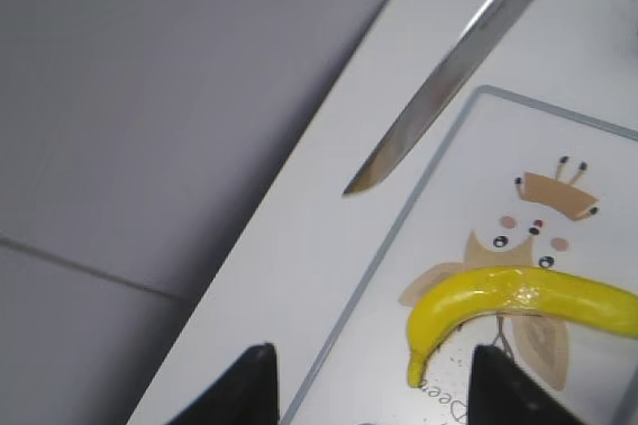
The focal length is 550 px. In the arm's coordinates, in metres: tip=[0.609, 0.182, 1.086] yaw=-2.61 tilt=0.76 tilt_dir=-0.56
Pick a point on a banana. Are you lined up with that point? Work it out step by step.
Banana: at (506, 289)
Going straight down, the gripper lands at: (541, 407)
Gap right in the picture ≈ -0.013 m
Gap up in the picture ≈ 0.078 m
Picture right, in the arm's axes = (cos(yaw), sin(yaw)) = (cos(-2.61), sin(-2.61)) = (-0.862, -0.507)
Picture up, in the arm's axes = (-sin(yaw), cos(yaw)) = (0.507, -0.862)
Move = gap right * picture right + gap up * picture up = -0.013 * (-0.862, -0.507) + 0.078 * (0.507, -0.862) = (0.051, -0.061) m
New position = tip + move = (0.609, 0.182) + (0.051, -0.061) = (0.660, 0.121) m
Distance to move = sqrt(0.051^2 + (-0.061)^2) = 0.080 m
Lined up (within 0.02 m)? 0.080 >= 0.02, so no
